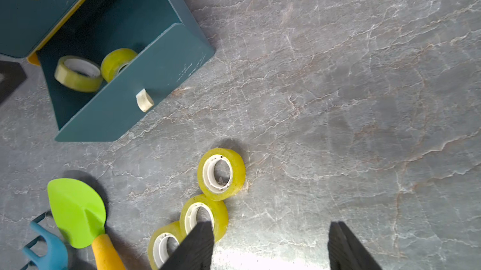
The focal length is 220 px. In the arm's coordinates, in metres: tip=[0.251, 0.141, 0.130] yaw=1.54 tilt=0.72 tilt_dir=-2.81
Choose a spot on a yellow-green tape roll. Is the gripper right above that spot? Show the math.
Yellow-green tape roll: pixel (216, 191)
Going straight down, the gripper lands at: (306, 196)
Gap right in the picture ≈ -0.088 m
Gap up in the picture ≈ 0.002 m
Picture right, in the arm's axes = (cos(yaw), sin(yaw)) = (cos(1.54), sin(1.54)) = (0.031, 1.000)
Picture up, in the arm's axes = (-sin(yaw), cos(yaw)) = (-1.000, 0.031)
Move = gap right × picture right + gap up × picture up = -0.088 × (0.031, 1.000) + 0.002 × (-1.000, 0.031) = (-0.005, -0.088) m
New position = tip + move = (0.251, 0.141) + (-0.005, -0.088) = (0.246, 0.053) m
Length of the move = √((-0.005)² + (-0.088)²) = 0.088 m
Lined up (within 0.02 m)? 0.088 ≥ 0.02, so no
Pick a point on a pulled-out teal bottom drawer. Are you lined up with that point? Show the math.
Pulled-out teal bottom drawer: pixel (135, 13)
Going straight down, the gripper lands at: (306, 196)
Gap right in the picture ≈ -0.238 m
Gap up in the picture ≈ 0.226 m
Picture right, in the arm's axes = (cos(yaw), sin(yaw)) = (cos(1.54), sin(1.54)) = (0.031, 1.000)
Picture up, in the arm's axes = (-sin(yaw), cos(yaw)) = (-1.000, 0.031)
Move = gap right × picture right + gap up × picture up = -0.238 × (0.031, 1.000) + 0.226 × (-1.000, 0.031) = (-0.233, -0.231) m
New position = tip + move = (0.251, 0.141) + (-0.233, -0.231) = (0.018, -0.090) m
Length of the move = √((-0.233)² + (-0.231)²) = 0.328 m
Lined up (within 0.02 m)? 0.328 ≥ 0.02, so no
